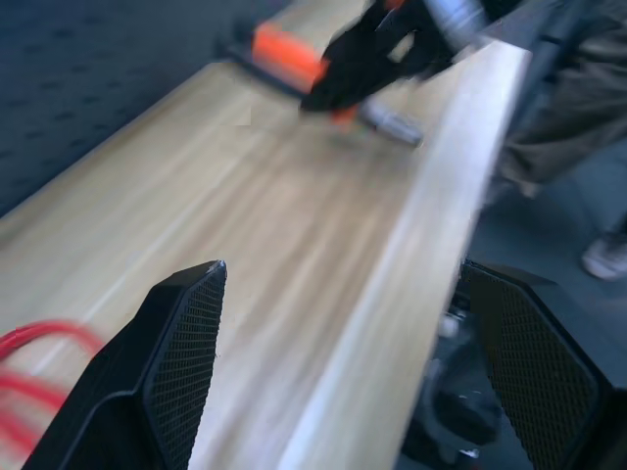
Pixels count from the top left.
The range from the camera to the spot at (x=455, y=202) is 31.3 centimetres.
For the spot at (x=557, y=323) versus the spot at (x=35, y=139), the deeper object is the spot at (x=35, y=139).
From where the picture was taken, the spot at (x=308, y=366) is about 22.4 centimetres away.
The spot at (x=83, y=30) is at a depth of 25.1 centimetres.
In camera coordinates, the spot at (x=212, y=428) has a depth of 20.1 centimetres.
